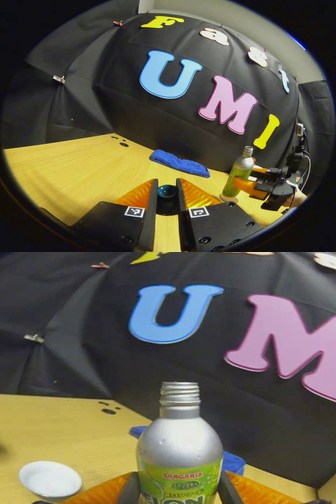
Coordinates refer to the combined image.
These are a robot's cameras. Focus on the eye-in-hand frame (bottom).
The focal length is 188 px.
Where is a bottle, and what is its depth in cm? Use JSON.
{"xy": [178, 466], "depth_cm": 10.4}
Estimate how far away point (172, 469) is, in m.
0.104
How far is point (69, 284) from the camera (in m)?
0.409
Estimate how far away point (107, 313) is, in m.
0.506
